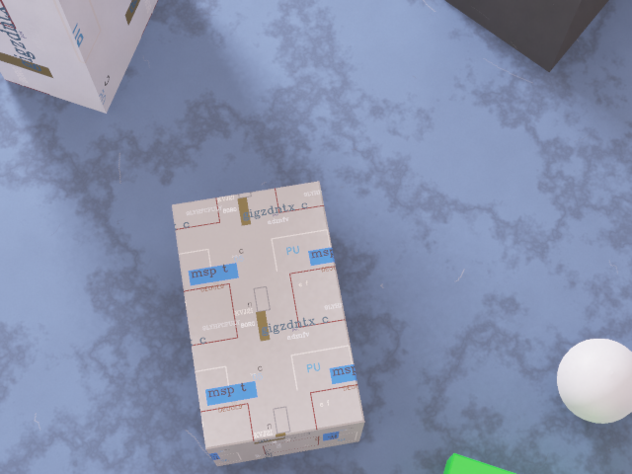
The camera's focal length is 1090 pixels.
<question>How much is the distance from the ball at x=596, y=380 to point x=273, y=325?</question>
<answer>16.1 centimeters</answer>
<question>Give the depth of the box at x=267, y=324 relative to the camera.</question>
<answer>51.7 centimeters</answer>
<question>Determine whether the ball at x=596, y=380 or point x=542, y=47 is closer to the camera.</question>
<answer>the ball at x=596, y=380</answer>
